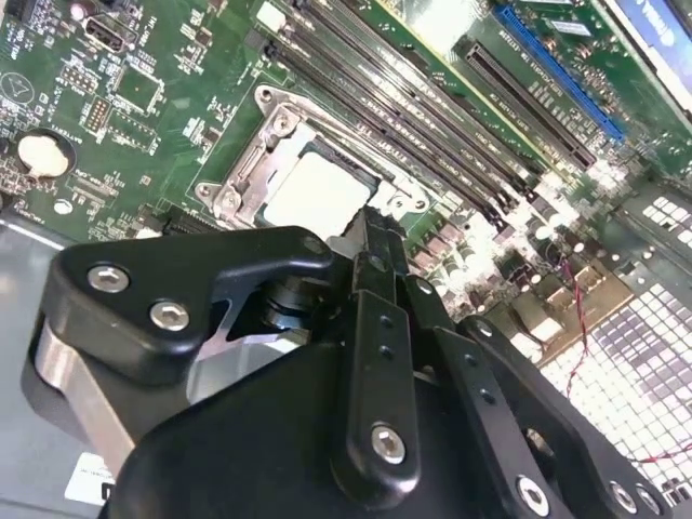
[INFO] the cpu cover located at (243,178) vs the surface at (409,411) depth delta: 0.13 m.
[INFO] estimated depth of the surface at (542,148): 0.21 m.
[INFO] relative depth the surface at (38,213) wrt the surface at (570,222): -0.03 m.
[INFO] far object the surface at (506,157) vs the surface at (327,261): The surface at (506,157).
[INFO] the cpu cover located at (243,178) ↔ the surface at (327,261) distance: 0.11 m.
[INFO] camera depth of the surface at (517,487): 0.06 m.
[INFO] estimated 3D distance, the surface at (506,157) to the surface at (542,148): 0.02 m.
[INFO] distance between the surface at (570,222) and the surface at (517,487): 0.21 m.
